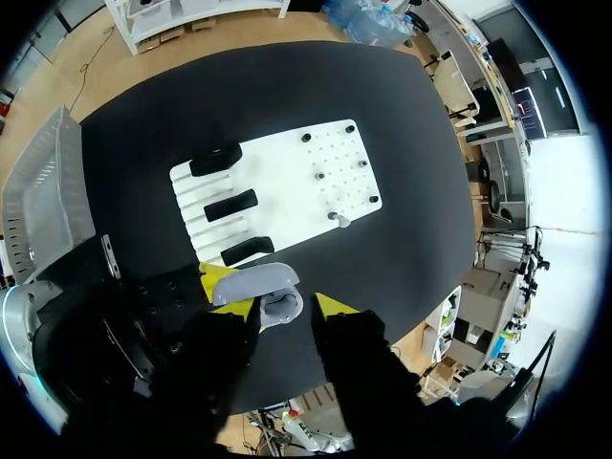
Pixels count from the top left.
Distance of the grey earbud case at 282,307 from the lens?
4.1 inches
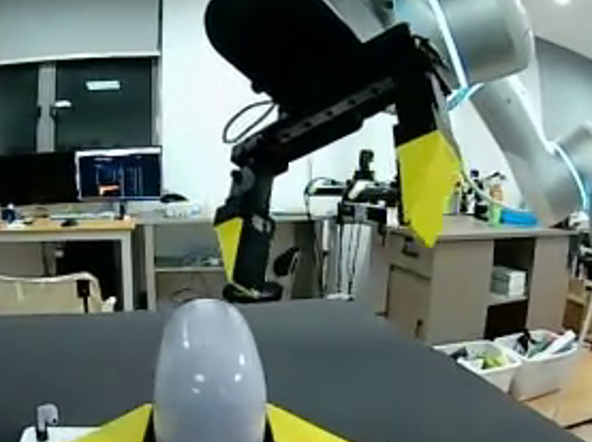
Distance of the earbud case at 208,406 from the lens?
3.5 inches
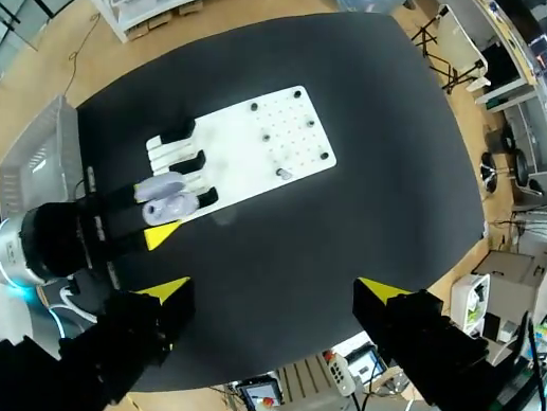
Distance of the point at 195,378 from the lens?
13.5 inches
